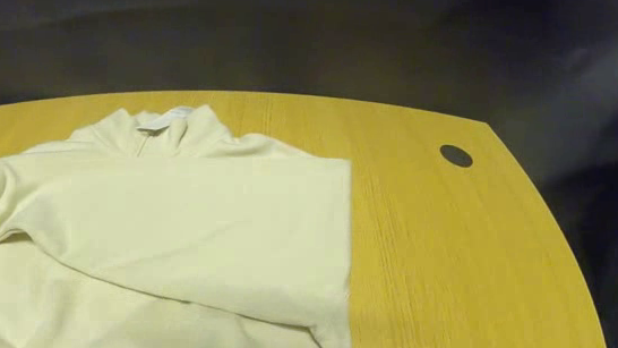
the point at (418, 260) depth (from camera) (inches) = 14
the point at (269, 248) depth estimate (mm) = 322
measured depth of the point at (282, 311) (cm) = 26
